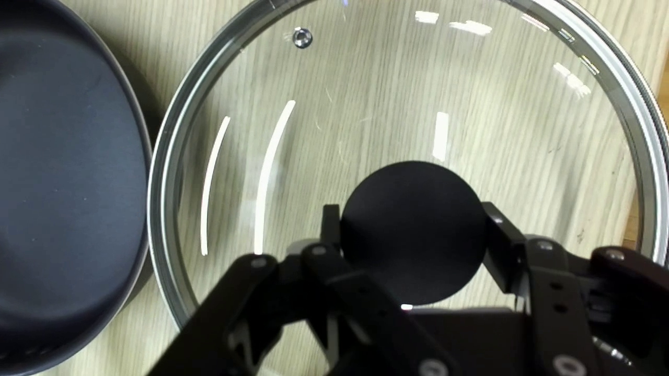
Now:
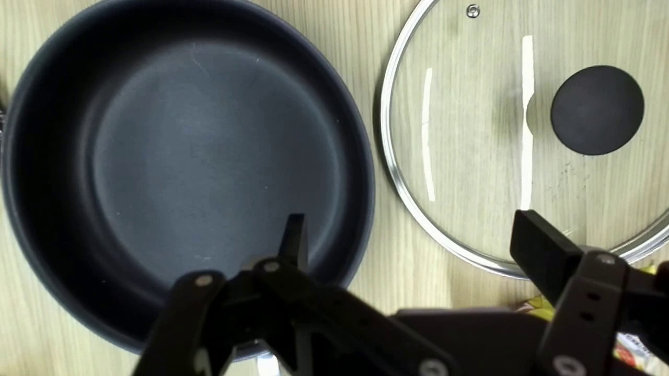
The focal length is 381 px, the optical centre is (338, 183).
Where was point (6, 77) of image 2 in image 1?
out of view
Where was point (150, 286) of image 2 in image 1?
out of view
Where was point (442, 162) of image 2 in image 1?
[271, 215]
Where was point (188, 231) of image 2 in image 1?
[1, 225]
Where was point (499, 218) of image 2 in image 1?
hidden
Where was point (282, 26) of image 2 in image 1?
[87, 34]
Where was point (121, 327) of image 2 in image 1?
out of view
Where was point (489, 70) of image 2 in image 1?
[337, 129]
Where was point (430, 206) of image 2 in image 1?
hidden
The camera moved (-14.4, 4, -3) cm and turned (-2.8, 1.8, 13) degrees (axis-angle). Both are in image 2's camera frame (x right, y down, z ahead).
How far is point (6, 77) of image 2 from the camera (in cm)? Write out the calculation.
Match in image 1: out of view, so can't triangulate
Depth by eye ≈ 33.5 cm
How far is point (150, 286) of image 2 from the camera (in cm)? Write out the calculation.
Match in image 1: out of view, so can't triangulate
Depth by eye ≈ 34.7 cm
